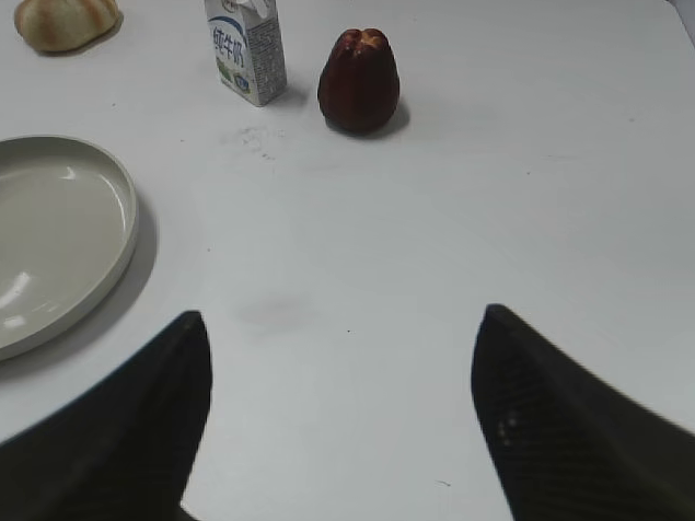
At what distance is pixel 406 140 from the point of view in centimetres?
47.7

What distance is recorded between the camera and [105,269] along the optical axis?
0.40m

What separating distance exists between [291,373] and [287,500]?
7.5cm

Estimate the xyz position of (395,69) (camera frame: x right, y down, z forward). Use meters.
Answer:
(0.041, -0.163, 0.453)

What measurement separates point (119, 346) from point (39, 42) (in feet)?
1.29

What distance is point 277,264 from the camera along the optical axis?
40.4cm

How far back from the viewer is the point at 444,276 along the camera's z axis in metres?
0.39

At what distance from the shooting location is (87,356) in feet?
1.23

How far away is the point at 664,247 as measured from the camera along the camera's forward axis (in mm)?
386

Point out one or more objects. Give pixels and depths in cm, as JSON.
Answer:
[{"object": "plate", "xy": [53, 240], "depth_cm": 42.6}]

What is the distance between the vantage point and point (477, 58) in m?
0.54

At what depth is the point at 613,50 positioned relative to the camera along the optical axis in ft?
1.74

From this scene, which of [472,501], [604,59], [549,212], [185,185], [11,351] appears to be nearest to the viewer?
[472,501]

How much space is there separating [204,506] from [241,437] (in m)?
0.04

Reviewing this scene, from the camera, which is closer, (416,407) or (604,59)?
(416,407)

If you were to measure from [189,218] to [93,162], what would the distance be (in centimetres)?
9.7

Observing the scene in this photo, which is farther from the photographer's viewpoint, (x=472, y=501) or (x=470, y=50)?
(x=470, y=50)

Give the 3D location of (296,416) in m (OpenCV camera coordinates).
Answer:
(-0.032, 0.097, 0.340)
